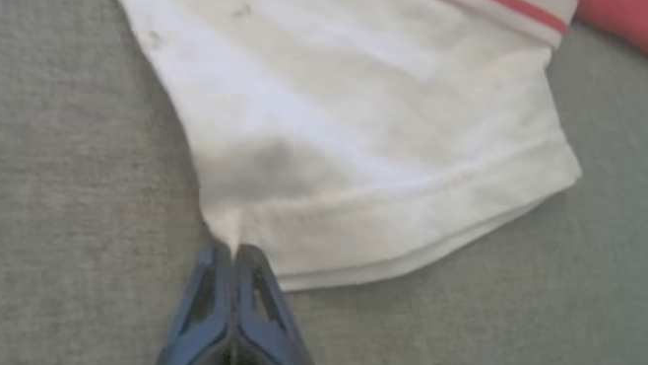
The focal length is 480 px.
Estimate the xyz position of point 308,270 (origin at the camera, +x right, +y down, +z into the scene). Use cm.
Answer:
(-0.3, 2.0, 10.8)

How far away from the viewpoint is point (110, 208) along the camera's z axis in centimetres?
8.8

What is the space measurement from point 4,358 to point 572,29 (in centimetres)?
22.9

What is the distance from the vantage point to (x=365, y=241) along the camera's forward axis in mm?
114

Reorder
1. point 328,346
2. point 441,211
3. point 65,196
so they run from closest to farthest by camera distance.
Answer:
point 65,196 → point 328,346 → point 441,211

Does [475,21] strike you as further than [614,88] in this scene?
No

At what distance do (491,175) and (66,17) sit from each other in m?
0.117

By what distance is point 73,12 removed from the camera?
0.098m

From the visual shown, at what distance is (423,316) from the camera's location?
0.124 metres

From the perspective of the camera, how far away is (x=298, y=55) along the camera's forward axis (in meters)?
0.123

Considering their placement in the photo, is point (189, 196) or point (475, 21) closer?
point (189, 196)

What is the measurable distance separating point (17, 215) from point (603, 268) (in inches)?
6.94

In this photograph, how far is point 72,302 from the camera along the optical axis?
0.079 m

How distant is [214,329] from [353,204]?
48mm

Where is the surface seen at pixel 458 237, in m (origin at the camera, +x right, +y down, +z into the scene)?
(0.035, 0.015, 0.136)

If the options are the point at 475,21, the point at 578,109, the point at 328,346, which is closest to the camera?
the point at 328,346

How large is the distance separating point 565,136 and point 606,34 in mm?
78

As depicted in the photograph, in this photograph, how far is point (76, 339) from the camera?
0.078 m

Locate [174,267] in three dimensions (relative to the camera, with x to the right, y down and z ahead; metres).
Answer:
(-0.029, 0.017, 0.092)

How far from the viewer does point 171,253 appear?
9.3cm

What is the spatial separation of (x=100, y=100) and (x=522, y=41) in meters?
0.131

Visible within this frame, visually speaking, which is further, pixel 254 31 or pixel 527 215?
pixel 527 215

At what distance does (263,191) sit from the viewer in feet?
0.344
